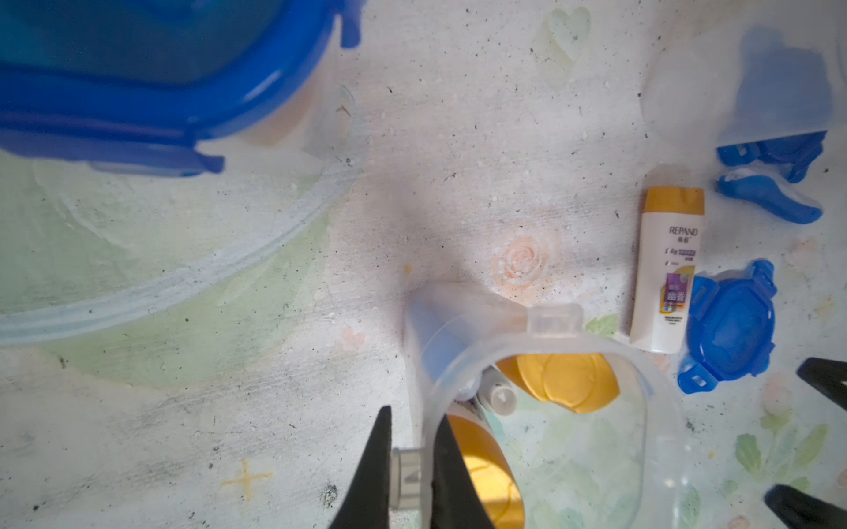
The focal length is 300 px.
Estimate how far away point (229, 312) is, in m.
0.192
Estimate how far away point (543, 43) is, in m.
0.208
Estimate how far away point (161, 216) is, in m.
0.179
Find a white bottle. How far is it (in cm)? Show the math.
Pixel: (672, 217)
Endpoints: (658, 352), (676, 187)
Apparent size = √((676 - 658)² + (352 - 187)²) = 166 px
Physical size ≈ 11.8 cm
Depth = focal length · physical size / apparent size = 300 · 11.8 / 166 = 21.3 cm
